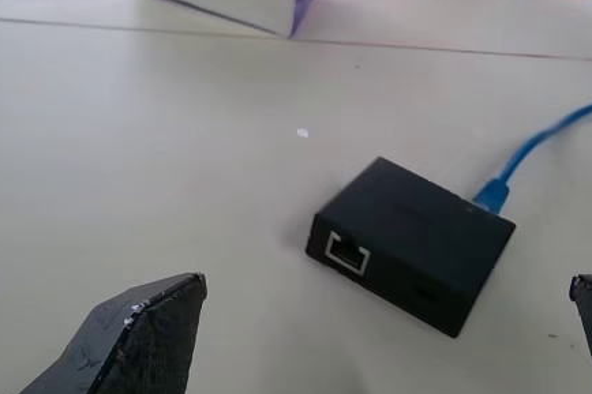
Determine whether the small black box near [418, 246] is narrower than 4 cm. no
